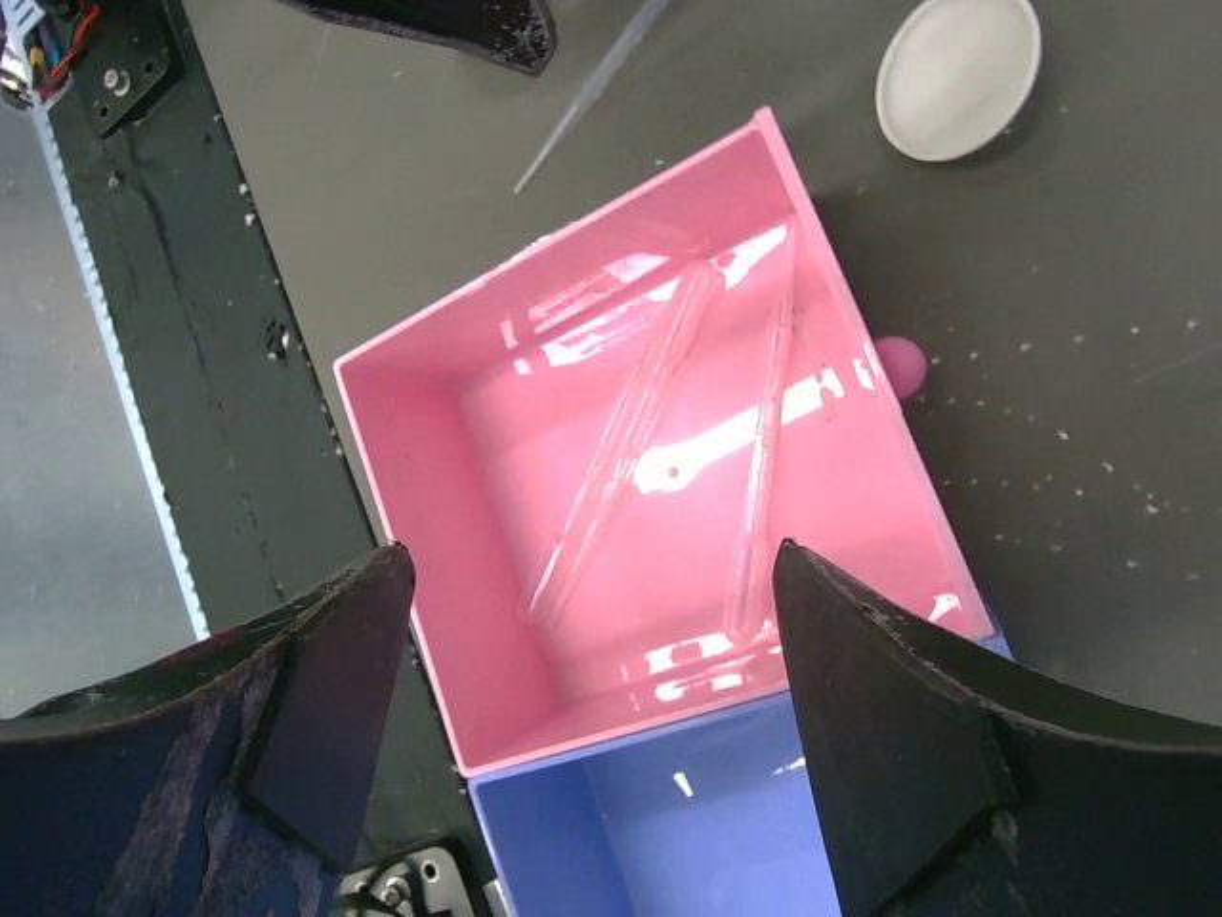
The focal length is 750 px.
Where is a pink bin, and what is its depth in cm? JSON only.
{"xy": [459, 440], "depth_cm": 31.2}
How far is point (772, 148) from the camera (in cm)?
20.0
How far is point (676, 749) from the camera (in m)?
0.286
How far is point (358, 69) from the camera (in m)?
0.353
